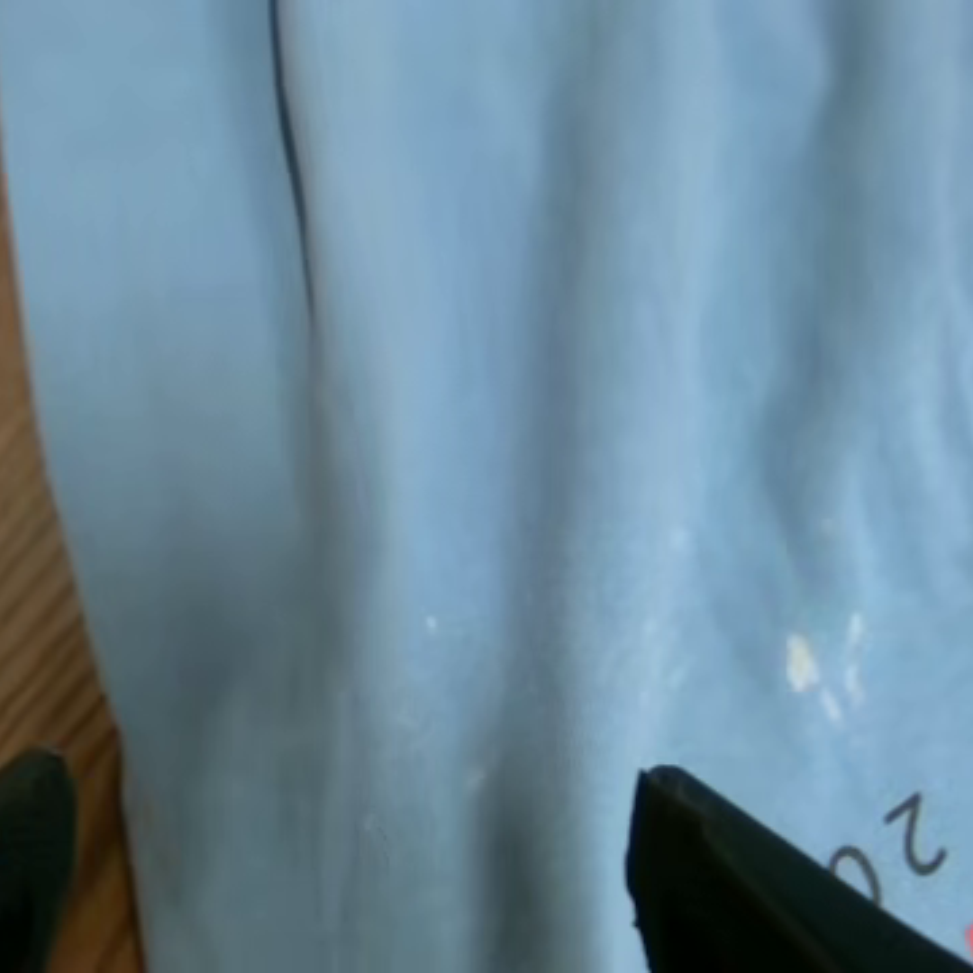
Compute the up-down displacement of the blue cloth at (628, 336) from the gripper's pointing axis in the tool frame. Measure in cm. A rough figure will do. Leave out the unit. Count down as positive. -2
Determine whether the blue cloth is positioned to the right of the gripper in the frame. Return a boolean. true
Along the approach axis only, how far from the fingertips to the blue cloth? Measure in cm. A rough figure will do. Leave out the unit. 11
